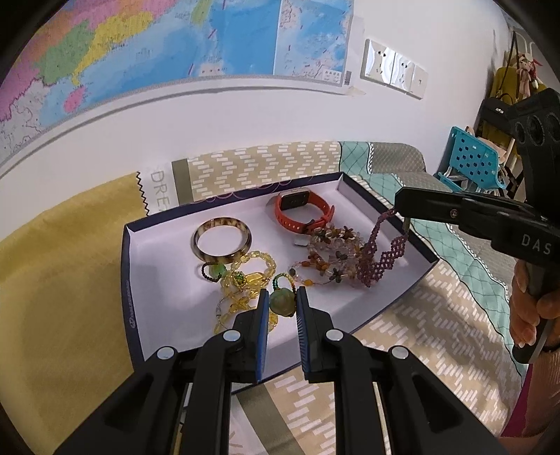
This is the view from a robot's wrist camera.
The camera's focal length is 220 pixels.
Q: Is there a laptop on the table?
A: No, there is no laptop on the table.
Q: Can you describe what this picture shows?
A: A white tray with a dark rim holds bracelets, a watch and other jewelry on a patterned surface, with black gripper jaws in front and a person's hand at the right.
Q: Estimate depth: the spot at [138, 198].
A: 0.245 meters
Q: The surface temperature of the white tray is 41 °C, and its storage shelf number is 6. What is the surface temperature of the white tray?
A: The surface temperature of the white tray is 41 °C.
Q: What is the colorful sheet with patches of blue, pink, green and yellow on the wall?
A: It is a map.
